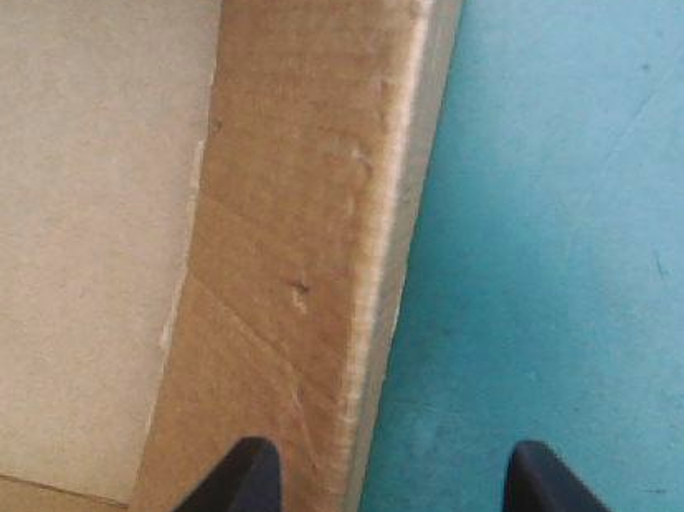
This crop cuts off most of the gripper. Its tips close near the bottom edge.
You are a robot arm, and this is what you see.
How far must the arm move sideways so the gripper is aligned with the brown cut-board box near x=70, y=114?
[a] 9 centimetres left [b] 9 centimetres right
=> a
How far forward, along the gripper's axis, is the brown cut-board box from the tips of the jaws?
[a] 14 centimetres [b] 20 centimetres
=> a
